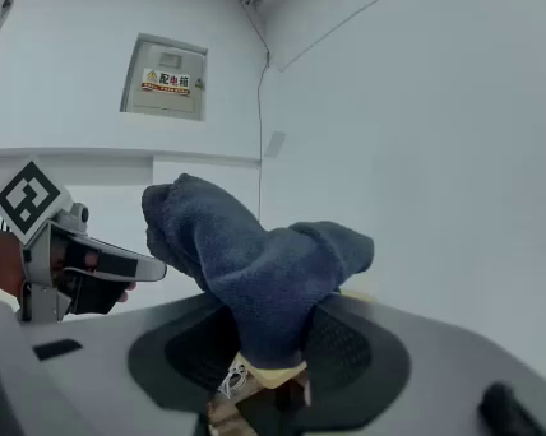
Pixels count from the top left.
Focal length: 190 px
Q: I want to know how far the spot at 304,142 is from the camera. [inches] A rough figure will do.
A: 42 in
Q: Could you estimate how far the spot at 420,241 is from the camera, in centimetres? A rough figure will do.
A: 64 cm
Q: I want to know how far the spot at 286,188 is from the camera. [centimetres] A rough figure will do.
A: 122 cm
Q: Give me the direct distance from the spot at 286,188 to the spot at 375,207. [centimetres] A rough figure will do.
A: 59 cm
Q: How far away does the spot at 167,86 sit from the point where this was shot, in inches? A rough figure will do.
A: 35 in
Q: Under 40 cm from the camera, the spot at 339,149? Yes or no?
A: no
